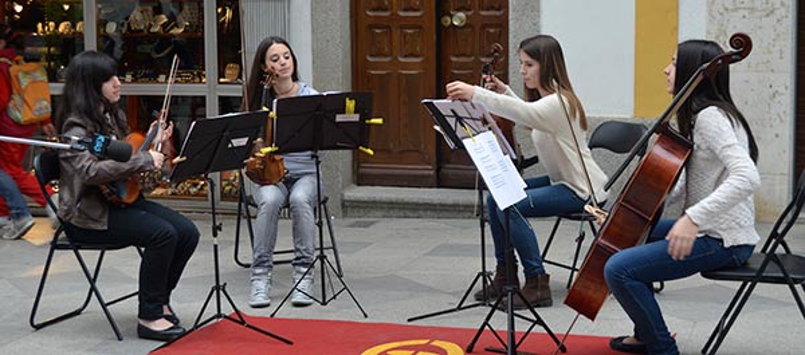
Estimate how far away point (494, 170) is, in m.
5.922
